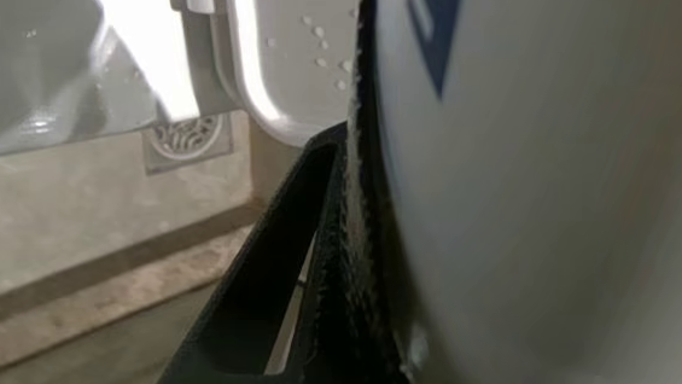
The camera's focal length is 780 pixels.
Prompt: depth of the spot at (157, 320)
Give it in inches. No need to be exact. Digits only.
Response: 33

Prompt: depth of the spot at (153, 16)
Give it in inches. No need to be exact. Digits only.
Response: 13

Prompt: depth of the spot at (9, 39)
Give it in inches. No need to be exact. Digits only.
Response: 11

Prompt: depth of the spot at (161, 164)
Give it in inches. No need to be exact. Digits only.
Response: 34

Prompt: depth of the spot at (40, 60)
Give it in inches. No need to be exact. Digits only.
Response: 12

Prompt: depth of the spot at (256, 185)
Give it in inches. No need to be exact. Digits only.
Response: 37

